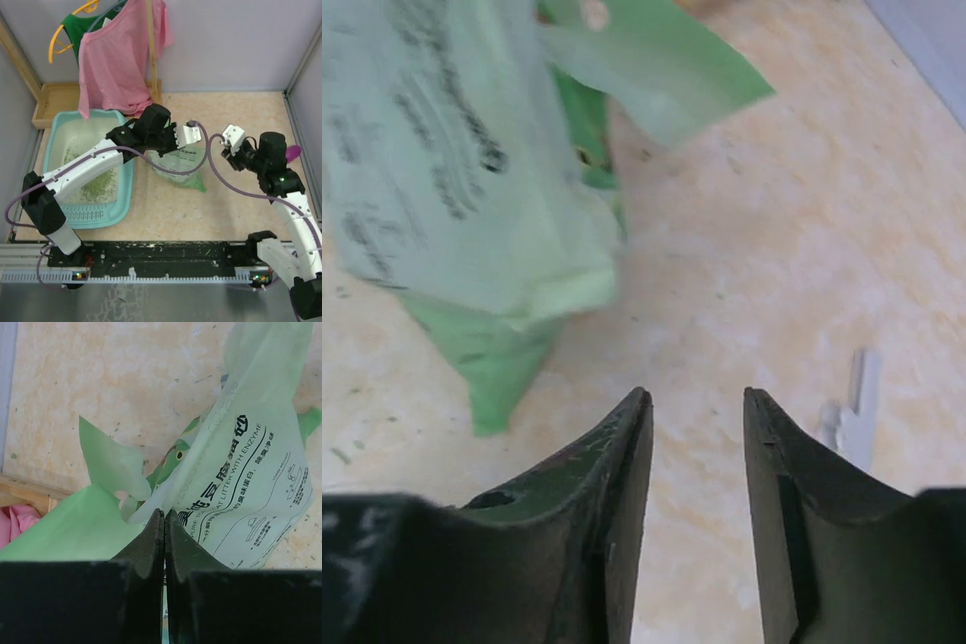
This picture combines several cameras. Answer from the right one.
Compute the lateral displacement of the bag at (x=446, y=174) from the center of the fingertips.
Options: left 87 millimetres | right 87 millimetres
left 87 millimetres
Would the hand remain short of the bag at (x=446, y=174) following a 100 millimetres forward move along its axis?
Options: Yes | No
No
